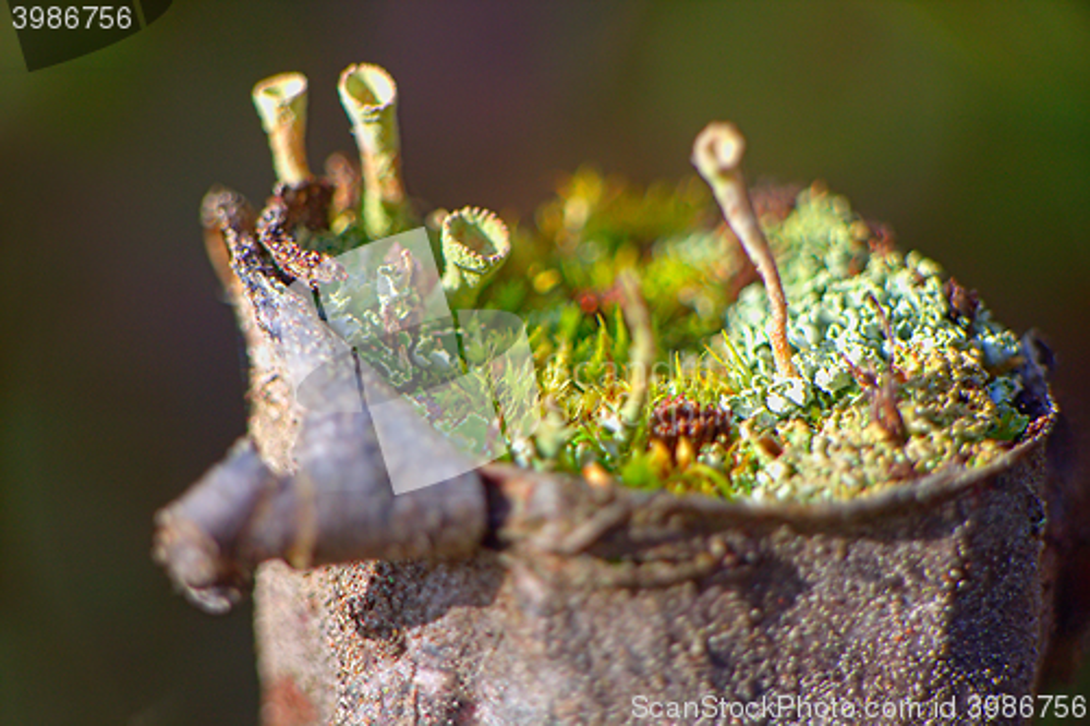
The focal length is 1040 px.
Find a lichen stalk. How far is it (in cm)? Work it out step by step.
Location: (744, 223)
Edge pixels: (711, 123), (796, 376)
Size in the image = √((796 - 711)² + (376 - 123)²) = 267 px
Physical size ≈ 1.8 cm
Depth = focal length × physical size / size in the image = 1040 × 1.8 / 267 = 7.0 cm
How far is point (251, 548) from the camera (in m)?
0.062
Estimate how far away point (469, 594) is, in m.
0.071
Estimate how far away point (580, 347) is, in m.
0.095
